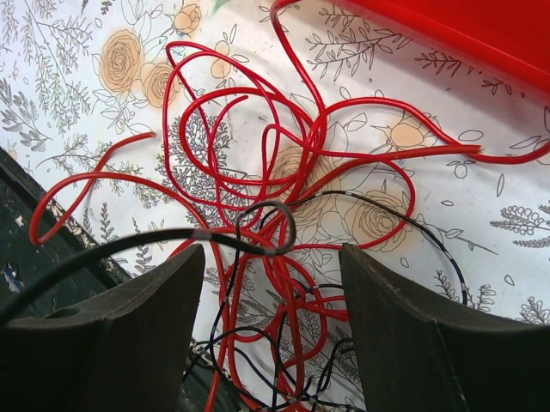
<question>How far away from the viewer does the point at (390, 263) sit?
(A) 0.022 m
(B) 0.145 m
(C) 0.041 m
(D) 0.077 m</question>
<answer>(B) 0.145 m</answer>
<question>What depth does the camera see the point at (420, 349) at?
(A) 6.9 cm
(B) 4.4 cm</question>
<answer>(A) 6.9 cm</answer>
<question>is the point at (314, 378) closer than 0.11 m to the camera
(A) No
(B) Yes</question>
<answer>(A) No</answer>
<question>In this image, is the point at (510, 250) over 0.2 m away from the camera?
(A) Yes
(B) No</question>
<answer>(B) No</answer>
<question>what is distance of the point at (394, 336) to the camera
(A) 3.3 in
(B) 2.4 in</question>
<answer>(A) 3.3 in</answer>
